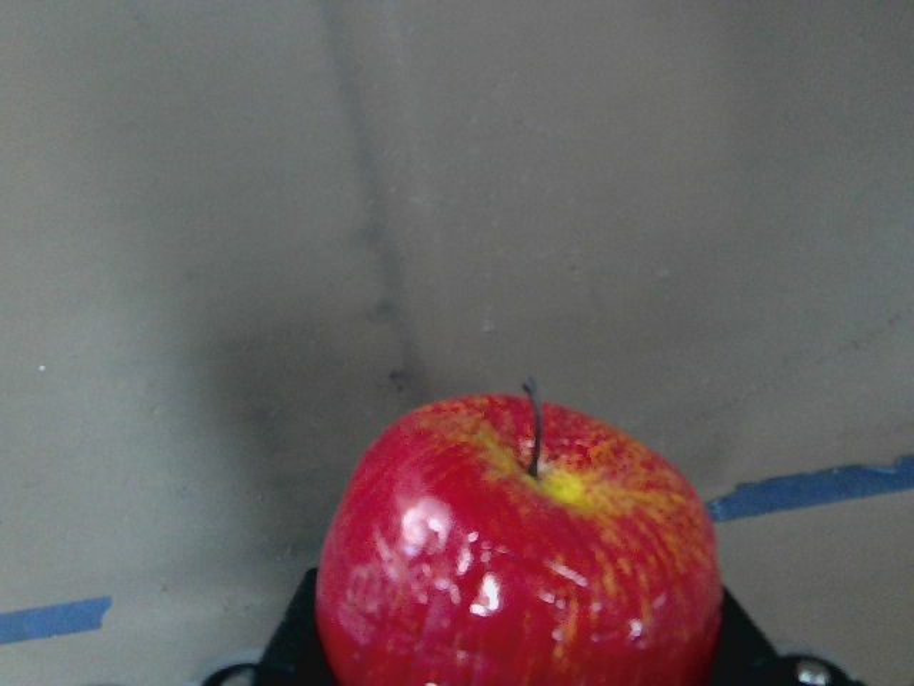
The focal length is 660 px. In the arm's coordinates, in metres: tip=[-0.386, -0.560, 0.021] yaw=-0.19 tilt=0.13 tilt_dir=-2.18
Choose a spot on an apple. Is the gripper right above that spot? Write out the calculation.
Apple: at (511, 543)
Going straight down, the gripper lands at: (509, 532)
Error right in the image ≈ -0.002 m
Error up in the image ≈ 0.034 m
Image right, in the arm's axes = (cos(yaw), sin(yaw)) = (cos(-0.19), sin(-0.19)) = (0.982, -0.189)
Image up, in the arm's axes = (-sin(yaw), cos(yaw)) = (0.189, 0.982)
Move = error right × image right + error up × image up = -0.002 × (0.982, -0.189) + 0.034 × (0.189, 0.982) = (0.004, 0.034) m
Target = tip + move = (-0.386, -0.560) + (0.004, 0.034) = (-0.382, -0.526) m
Length of the move = √(0.004² + 0.034²) = 0.034 m
Lined up (within 0.02 m)? 0.034 ≥ 0.02, so no
